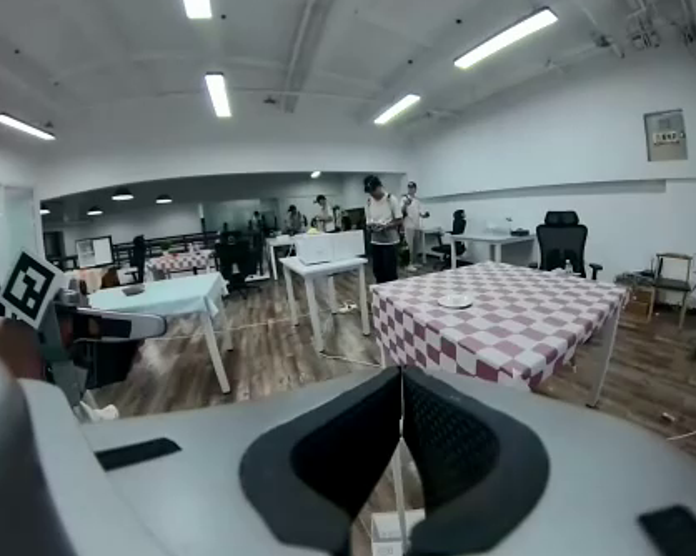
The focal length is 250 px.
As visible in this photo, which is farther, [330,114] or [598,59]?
[330,114]

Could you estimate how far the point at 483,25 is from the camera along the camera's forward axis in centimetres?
171.3

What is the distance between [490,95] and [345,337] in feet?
13.489

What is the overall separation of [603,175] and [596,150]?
0.323 m

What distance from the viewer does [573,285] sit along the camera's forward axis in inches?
37.61

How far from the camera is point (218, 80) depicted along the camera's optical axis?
2207mm

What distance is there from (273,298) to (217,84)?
287.4 centimetres

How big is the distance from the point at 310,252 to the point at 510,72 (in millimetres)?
3548

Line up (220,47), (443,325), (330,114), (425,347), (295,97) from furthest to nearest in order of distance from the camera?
(330,114)
(295,97)
(220,47)
(425,347)
(443,325)

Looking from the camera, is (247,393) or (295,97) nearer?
(247,393)

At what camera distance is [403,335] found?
1112 mm

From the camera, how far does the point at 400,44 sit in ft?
7.738

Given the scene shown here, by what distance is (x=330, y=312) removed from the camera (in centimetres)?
313.0

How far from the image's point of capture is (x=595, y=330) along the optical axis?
664mm

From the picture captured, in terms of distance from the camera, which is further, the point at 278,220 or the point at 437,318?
the point at 278,220

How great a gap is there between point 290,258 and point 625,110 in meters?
4.123

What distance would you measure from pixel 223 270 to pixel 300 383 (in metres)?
2.549

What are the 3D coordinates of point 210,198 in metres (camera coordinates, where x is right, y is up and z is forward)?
(-2.895, 1.544, 4.934)

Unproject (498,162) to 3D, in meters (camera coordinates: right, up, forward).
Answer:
(2.291, 1.789, 3.159)

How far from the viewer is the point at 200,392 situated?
1787 mm

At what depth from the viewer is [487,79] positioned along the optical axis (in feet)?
8.673

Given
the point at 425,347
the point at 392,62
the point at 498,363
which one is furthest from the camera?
the point at 392,62

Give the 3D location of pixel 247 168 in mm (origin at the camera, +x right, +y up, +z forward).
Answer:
(-1829, 1846, 4160)
